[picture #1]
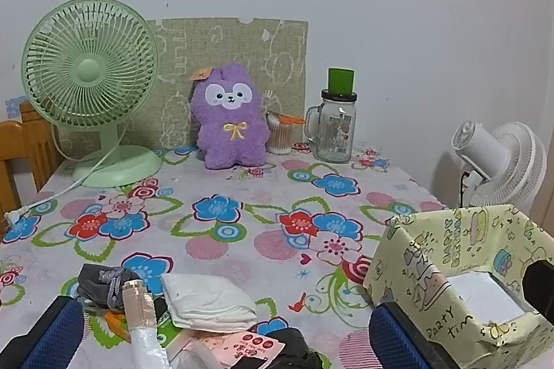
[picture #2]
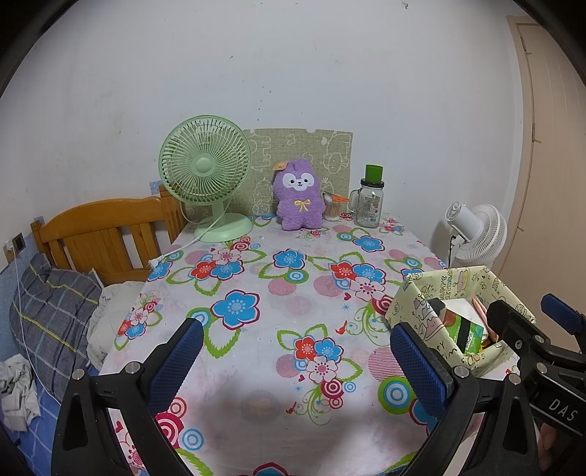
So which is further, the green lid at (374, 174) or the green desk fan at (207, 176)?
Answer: green lid
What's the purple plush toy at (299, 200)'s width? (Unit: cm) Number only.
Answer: 12.2
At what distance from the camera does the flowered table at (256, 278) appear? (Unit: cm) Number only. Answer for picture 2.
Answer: 43.6
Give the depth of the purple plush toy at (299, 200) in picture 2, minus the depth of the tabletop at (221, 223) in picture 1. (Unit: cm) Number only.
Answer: 12.8
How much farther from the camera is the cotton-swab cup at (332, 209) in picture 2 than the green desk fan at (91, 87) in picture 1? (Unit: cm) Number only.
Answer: 21.2
